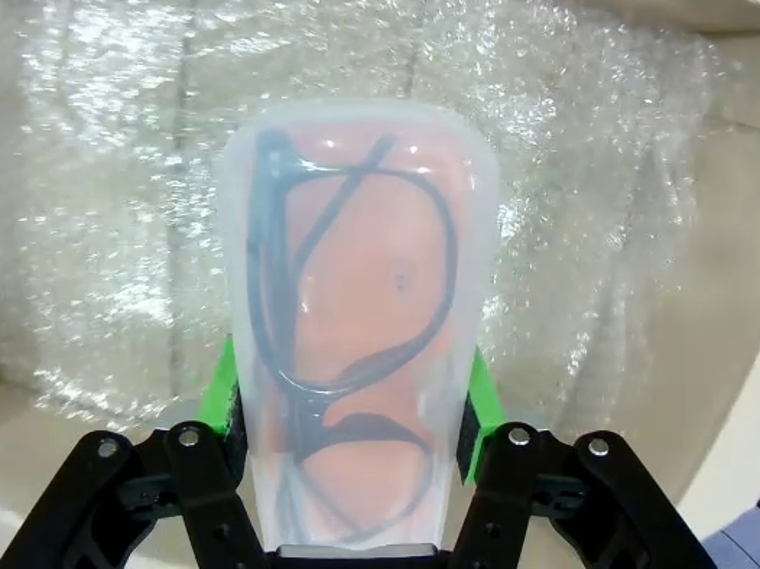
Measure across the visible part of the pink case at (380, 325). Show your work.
True size ≈ 5.5 cm
Edges: (234, 325), (477, 325)
Apparent size = 477 - 234 = 243 px
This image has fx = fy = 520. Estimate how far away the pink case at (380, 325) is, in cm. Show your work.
Depth = focal length · true size / apparent size = 520 · 5.5 / 243 = 11.8 cm
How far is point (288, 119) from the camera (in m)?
0.105
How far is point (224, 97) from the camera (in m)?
0.213
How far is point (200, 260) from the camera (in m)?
0.236
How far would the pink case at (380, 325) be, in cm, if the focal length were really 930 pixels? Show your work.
Depth = focal length · true size / apparent size = 930 · 5.5 / 243 = 21.0 cm
